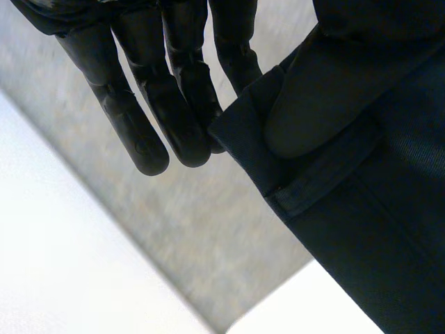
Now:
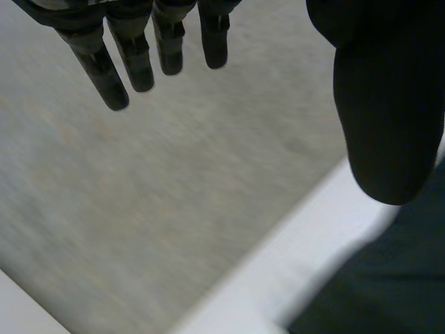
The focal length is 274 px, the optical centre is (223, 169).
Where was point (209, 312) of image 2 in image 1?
[288, 294]
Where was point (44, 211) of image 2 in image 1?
[163, 202]
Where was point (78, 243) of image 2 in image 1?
[186, 229]
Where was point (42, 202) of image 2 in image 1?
[162, 196]
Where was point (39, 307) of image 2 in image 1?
[158, 274]
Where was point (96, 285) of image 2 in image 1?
[198, 263]
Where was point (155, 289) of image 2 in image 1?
[243, 270]
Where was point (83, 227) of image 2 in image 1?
[191, 217]
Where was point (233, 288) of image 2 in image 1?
[309, 276]
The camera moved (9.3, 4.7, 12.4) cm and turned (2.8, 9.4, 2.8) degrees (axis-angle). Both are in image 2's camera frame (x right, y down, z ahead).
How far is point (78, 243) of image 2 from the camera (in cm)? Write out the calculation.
Same point in image 1: (186, 229)
Lens distortion: small
With the camera's turn undone = (186, 229) rotated by (-2.8, -9.4, -2.8) degrees = (142, 249)
Parallax in x = 142 - 78 = 64 px
Pixels from centre = 142 - 223 = -81 px
Depth = (focal length × move right - pixels from centre × move ahead) / parallax = (274 × 9.3 - (-81) × 12.4) / 64 = (2548.2 - (-1004.4)) / 64 = 3552.6 / 64 = 55.5 cm
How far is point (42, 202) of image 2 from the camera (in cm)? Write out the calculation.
Same point in image 1: (162, 196)
Lens distortion: small
With the camera's turn undone = (162, 196) rotated by (-2.8, -9.4, -2.8) degrees = (114, 216)
Parallax in x = 114 - 42 = 72 px
Pixels from centre = 114 - 223 = -109 px
Depth = (focal length × move right - pixels from centre × move ahead) / parallax = (274 × 9.3 - (-109) × 12.4) / 72 = (2548.2 - (-1351.6)) / 72 = 3899.8 / 72 = 54.2 cm
